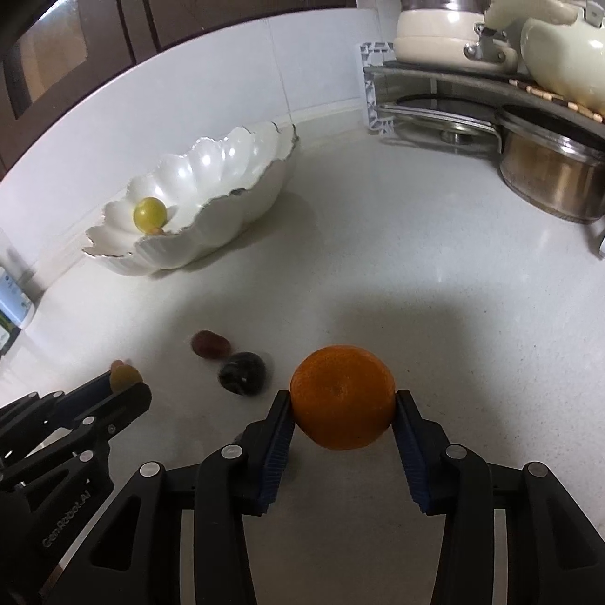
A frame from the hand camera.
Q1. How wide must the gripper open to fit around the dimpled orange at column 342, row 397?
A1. About 1.6 in

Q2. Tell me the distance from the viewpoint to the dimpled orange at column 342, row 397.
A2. About 4.0 in

